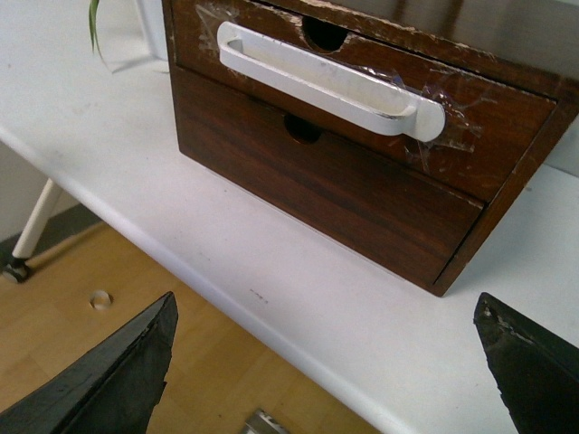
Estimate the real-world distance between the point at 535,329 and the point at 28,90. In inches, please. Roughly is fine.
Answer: Just about 27 inches.
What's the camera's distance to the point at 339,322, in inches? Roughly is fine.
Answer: The camera is 12 inches from the point at 339,322.
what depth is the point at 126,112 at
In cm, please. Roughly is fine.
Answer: Roughly 53 centimetres.
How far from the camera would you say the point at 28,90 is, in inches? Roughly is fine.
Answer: The depth is 21 inches.
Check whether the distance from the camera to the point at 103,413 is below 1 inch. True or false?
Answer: false
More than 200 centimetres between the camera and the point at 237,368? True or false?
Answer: false
